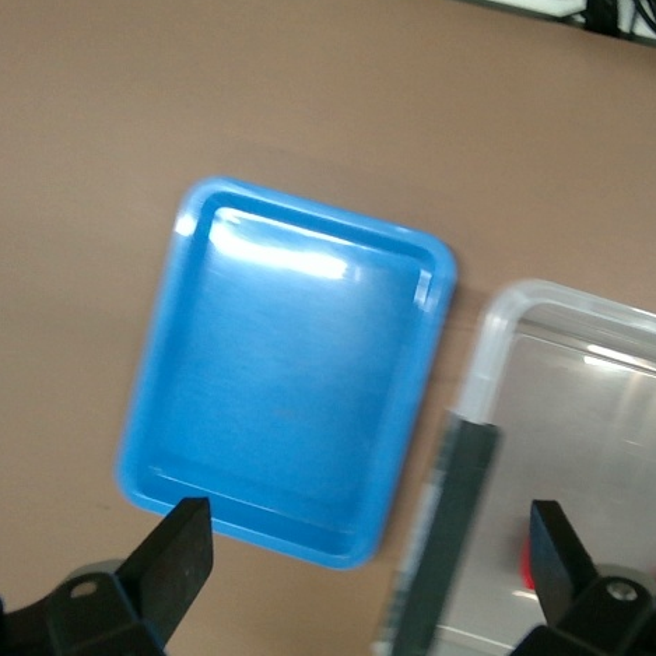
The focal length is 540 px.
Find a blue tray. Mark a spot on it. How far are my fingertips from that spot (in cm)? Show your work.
Where the fingertips would meet: at (370, 531), depth ≈ 16.4 cm
Blue tray: at (298, 316), depth ≈ 53.9 cm
Ahead = object depth − fingertip depth = 53.9 − 16.4 = 37.5 cm
Right of the fingertips ≈ -9.5 cm
Down from the fingertips ≈ -7.2 cm
Total distance = √(ahead² + right² + down²) = √(37.5² + (-9.5)² + (-7.2)²) = 39.3 cm
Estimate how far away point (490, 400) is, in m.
0.374
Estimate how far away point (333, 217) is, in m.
0.500
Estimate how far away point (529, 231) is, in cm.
52.5
